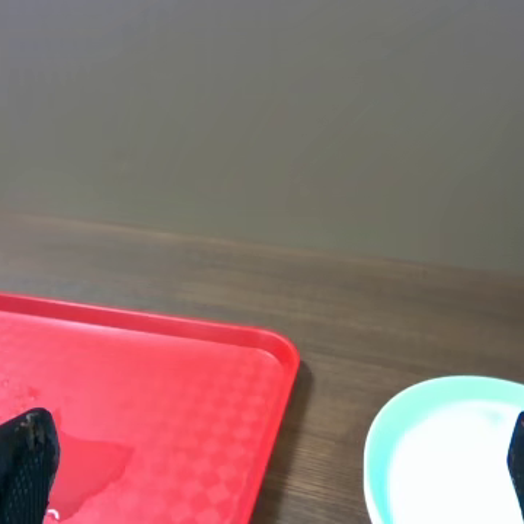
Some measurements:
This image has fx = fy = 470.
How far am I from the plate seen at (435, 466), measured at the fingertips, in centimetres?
26.0

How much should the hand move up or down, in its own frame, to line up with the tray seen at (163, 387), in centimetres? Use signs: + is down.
18.1

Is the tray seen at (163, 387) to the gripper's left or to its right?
left

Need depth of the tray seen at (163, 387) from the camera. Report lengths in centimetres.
38.1

